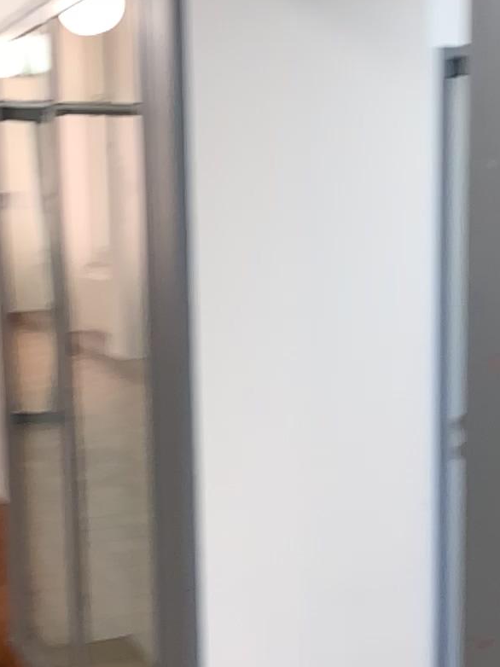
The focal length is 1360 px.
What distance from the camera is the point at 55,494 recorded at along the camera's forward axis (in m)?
4.34

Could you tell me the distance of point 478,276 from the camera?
5.08 ft

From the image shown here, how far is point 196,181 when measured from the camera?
2700mm

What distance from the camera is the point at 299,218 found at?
9.11 feet

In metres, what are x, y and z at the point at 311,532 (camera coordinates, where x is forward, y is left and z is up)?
(2.84, -0.13, -0.42)

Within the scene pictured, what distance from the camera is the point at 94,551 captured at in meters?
3.88

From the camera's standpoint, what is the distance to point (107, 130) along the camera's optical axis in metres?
4.32

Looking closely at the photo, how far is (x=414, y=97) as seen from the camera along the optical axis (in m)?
2.82

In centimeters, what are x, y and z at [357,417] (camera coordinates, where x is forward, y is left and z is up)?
(284, -22, -18)

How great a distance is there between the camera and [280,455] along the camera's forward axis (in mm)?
2810

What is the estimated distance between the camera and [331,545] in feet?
9.38
